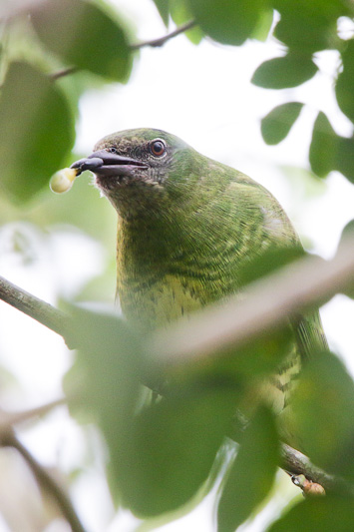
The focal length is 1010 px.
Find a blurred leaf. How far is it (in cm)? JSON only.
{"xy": [171, 448], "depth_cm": 23.6}
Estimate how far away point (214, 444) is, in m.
0.24
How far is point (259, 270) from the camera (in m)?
0.25
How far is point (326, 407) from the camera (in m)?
0.24
